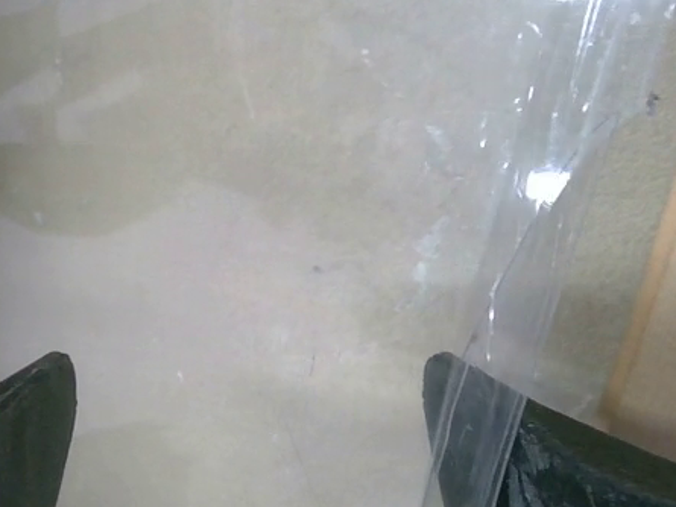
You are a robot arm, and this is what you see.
Guess how far the surface at <336, 120> is from the lens. (Unit: cm) Answer in a sentence. Answer: It's about 18.0 cm away.
Between the surface at <450, 290> and the surface at <69, 46>, how far is it? (Unit: cm) Tell me briefly. Answer: ~17.1 cm
What's the camera depth reading for the surface at <450, 290>? (Unit: cm) Tell me briefly. Answer: 17.0 cm or so.
Tell me how far into the scene the surface at <584, 314> sits, measured from the camera. (Unit: cm) Answer in a sentence. Answer: I'd estimate 15.3 cm.
